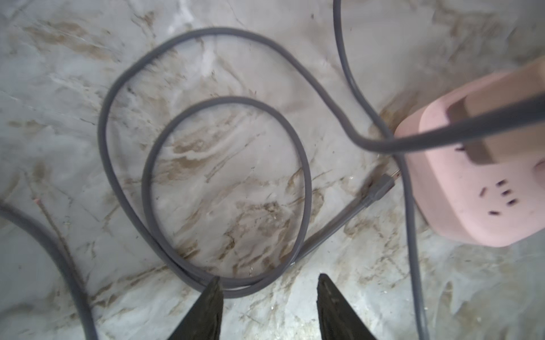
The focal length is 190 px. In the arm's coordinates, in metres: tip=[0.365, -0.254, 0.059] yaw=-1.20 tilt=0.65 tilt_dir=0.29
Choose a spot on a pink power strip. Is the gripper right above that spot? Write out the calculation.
Pink power strip: at (481, 204)
Where the gripper would land: (265, 263)
Error right in the picture ≈ 0.134 m
Error up in the picture ≈ 0.037 m
Picture right, in the arm's axes = (cos(yaw), sin(yaw)) = (cos(-1.20), sin(-1.20)) = (0.362, -0.932)
Picture up, in the arm's axes = (-sin(yaw), cos(yaw)) = (0.932, 0.362)
Move = error right · picture right + error up · picture up = 0.134 · (0.362, -0.932) + 0.037 · (0.932, 0.362) = (0.083, -0.111) m
Goal = tip + move = (0.365, -0.254) + (0.083, -0.111) = (0.448, -0.365) m
Length of the move = √(0.083² + (-0.111)²) = 0.139 m
Lined up (within 0.02 m)? 0.139 ≥ 0.02, so no
